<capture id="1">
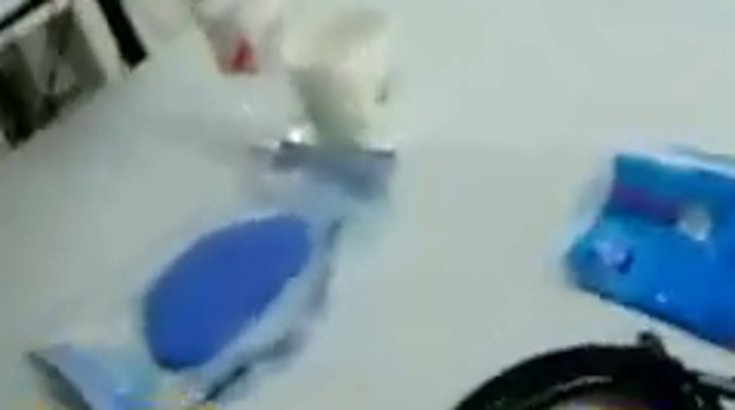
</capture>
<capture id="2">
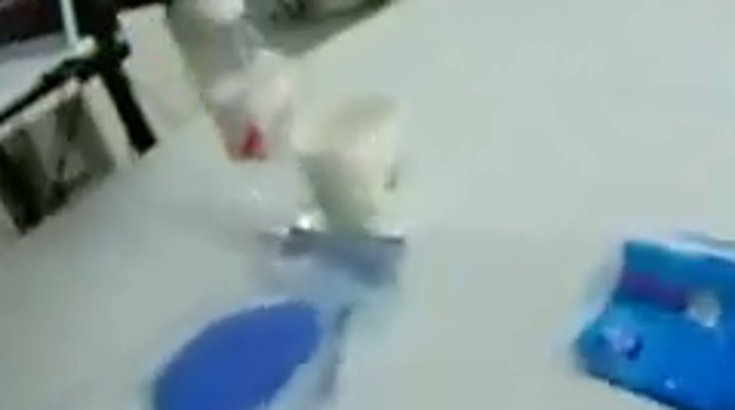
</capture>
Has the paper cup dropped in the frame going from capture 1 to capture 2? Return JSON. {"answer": "yes"}
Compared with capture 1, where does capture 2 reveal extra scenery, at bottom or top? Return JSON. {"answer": "top"}
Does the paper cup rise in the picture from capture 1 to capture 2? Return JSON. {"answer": "no"}
